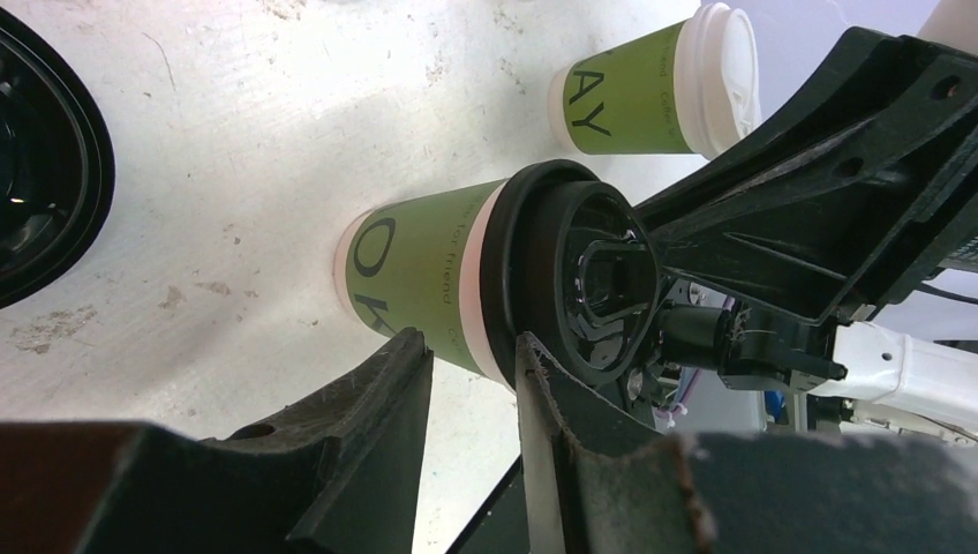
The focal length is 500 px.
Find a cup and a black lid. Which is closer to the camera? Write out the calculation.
Cup: at (656, 97), depth: about 29.1 cm
Black lid: at (55, 147), depth: about 14.7 cm
Depths: 14.7 < 29.1
Answer: black lid
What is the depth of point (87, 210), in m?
0.148
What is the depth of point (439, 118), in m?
0.278
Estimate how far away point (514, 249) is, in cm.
15.8
